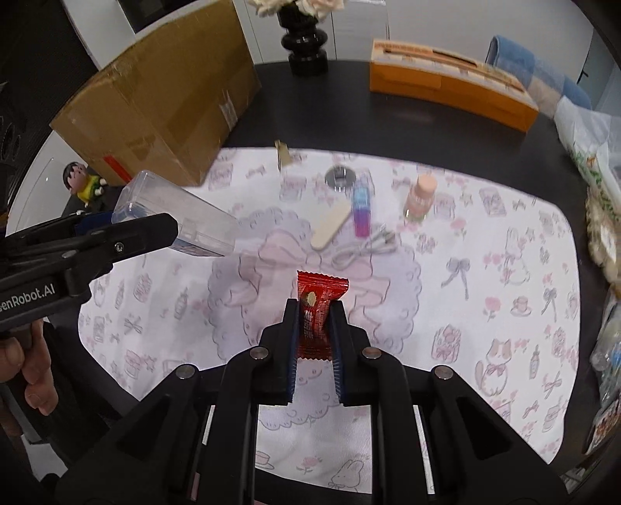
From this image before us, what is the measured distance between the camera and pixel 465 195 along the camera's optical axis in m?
0.255

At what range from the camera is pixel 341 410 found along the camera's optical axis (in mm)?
188

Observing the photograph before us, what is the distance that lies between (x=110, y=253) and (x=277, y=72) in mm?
536

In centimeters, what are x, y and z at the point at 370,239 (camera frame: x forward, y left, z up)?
(25.1, -6.3, 0.7)

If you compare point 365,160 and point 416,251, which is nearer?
point 416,251

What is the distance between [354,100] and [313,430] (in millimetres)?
467

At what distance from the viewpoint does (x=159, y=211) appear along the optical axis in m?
0.114

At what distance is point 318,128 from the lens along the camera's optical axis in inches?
13.06

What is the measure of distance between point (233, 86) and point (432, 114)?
338 mm

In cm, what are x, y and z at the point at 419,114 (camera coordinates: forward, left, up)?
(32.3, -17.9, 21.6)

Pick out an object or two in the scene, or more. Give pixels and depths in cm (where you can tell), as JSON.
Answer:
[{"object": "blue-purple tube", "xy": [362, 210], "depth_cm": 24.6}, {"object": "pink bottle", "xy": [420, 196], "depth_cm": 21.3}, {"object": "binder clip", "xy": [282, 154], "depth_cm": 28.9}, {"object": "red candy packet", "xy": [317, 307], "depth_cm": 11.5}, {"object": "white cable", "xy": [365, 249]}, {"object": "small figurine", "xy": [84, 183]}]

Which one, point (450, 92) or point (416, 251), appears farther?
point (450, 92)

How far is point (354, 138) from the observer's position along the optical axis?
0.313 m

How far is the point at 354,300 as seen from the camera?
0.229 metres

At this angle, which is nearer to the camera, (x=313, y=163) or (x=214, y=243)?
(x=214, y=243)

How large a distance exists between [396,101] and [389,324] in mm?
357

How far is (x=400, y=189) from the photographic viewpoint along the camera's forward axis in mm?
271

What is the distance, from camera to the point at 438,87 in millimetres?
303
